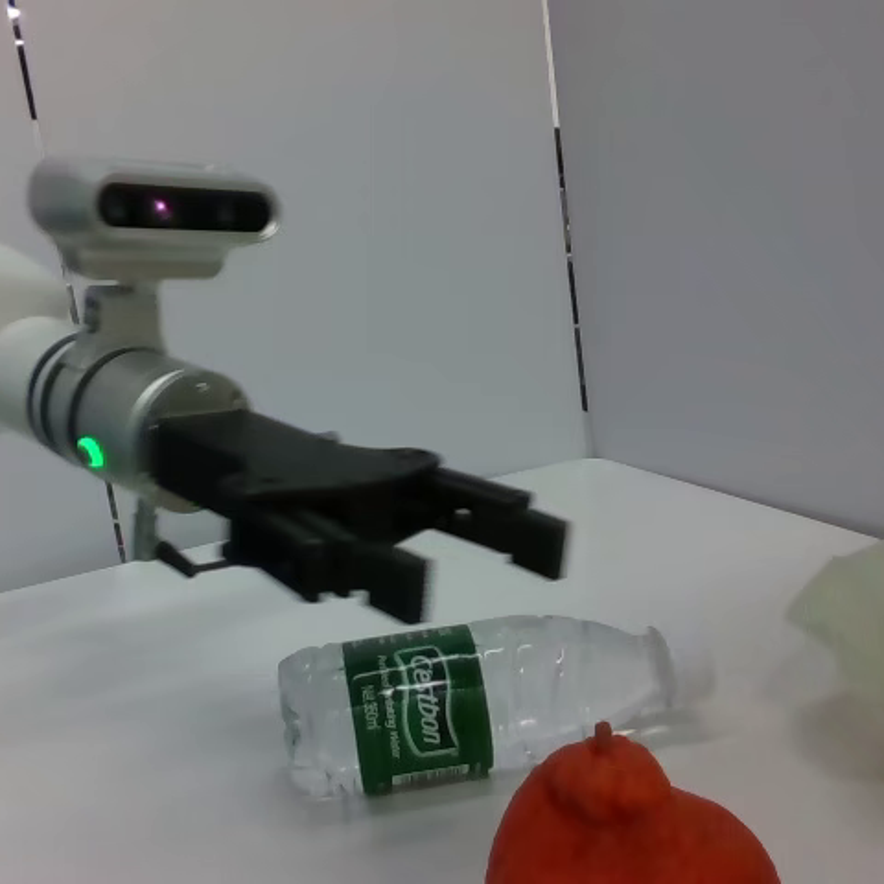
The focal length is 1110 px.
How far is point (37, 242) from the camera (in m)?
0.82
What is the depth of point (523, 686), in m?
0.45
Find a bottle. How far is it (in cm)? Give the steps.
Location: (424, 708)
Edges: (285, 731), (709, 663)
Apparent size = √((709 - 285)² + (731 - 663)²) = 429 px
Physical size ≈ 17.5 cm
Depth = focal length × physical size / apparent size = 1110 × 17.5 / 429 = 45.3 cm
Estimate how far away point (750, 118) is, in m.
0.70
